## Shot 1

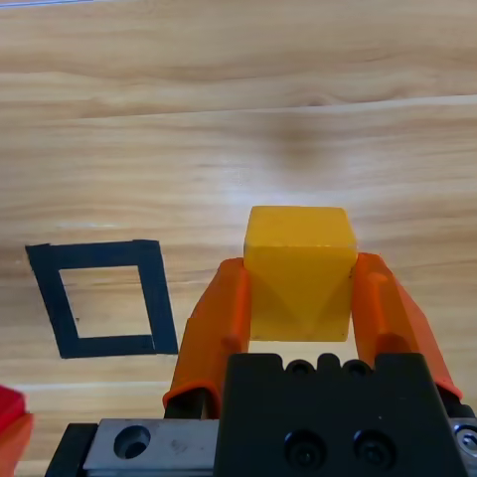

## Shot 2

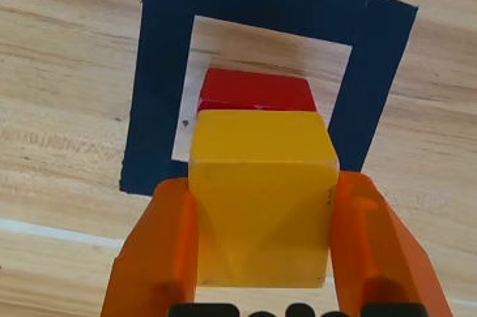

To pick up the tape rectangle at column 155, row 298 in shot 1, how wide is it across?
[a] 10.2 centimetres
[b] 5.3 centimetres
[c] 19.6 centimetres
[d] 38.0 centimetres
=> a
